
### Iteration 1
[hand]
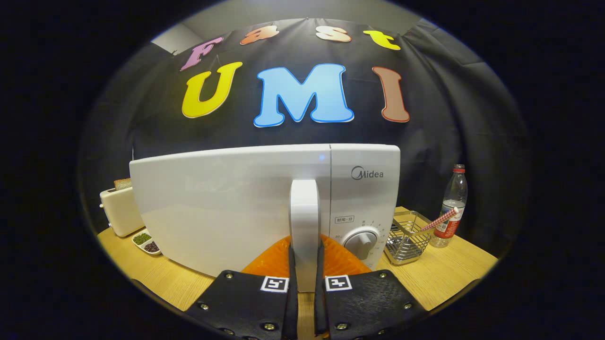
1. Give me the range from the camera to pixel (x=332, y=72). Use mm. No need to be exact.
450 mm
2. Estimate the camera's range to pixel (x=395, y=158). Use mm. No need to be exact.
129 mm

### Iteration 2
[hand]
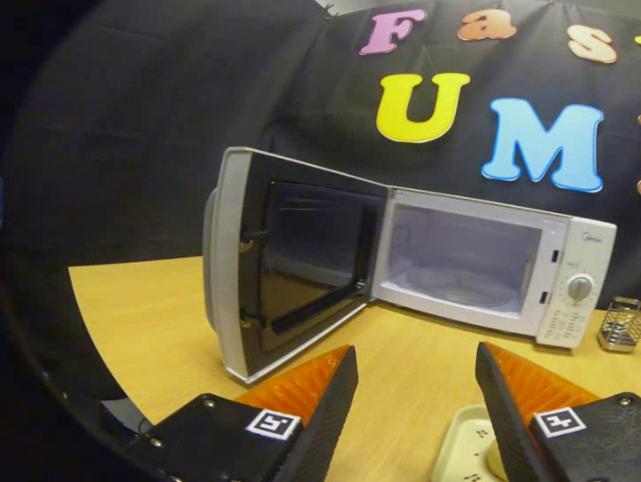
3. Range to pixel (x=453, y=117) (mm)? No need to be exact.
737 mm
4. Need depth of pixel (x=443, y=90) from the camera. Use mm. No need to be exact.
760 mm
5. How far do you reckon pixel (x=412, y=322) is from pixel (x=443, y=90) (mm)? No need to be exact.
815 mm

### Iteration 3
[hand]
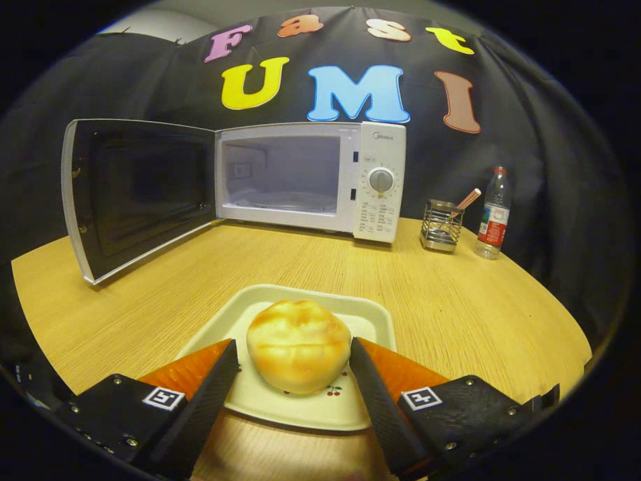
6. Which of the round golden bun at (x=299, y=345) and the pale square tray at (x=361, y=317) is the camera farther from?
the pale square tray
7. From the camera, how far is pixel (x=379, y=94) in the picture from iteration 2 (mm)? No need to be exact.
902 mm
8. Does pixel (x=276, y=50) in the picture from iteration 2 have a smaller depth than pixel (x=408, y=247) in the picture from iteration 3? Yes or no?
no

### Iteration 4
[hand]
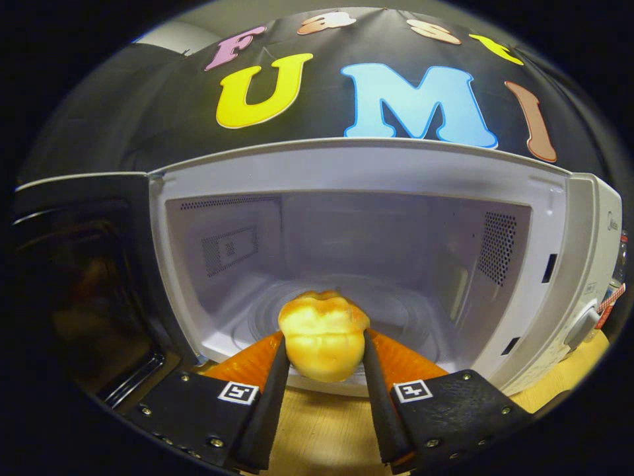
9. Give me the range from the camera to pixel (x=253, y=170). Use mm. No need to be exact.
120 mm
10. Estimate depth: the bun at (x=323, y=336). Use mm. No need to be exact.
117 mm

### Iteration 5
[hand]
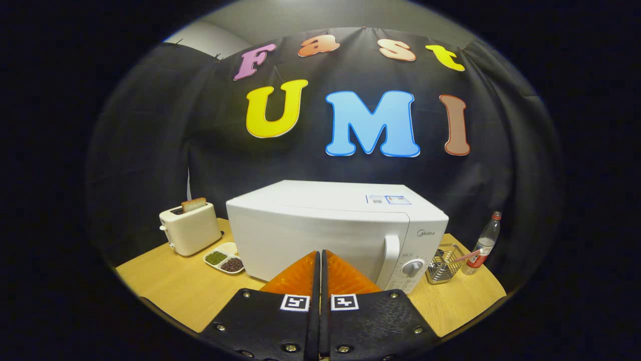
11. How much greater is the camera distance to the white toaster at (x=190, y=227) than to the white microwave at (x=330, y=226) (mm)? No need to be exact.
156 mm
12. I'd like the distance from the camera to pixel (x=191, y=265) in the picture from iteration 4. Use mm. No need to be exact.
198 mm
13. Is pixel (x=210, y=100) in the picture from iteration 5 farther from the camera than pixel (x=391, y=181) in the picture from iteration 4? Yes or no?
yes
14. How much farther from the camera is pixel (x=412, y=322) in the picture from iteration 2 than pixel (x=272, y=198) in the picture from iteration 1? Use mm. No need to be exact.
322 mm
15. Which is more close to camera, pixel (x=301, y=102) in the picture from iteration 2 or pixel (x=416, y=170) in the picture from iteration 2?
pixel (x=416, y=170) in the picture from iteration 2
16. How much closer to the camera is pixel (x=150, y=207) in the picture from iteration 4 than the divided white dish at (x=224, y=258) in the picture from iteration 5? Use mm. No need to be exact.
238 mm
